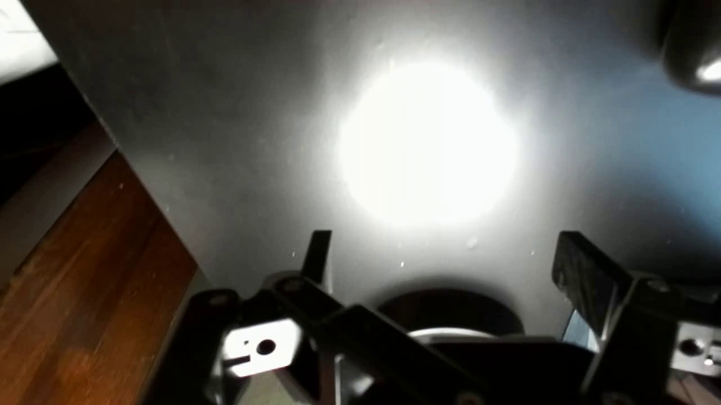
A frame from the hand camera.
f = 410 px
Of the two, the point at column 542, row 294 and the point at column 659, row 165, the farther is the point at column 542, row 294.
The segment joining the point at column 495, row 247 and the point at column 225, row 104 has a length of 6.6 inches.
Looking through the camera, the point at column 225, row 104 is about 7.8 inches away.
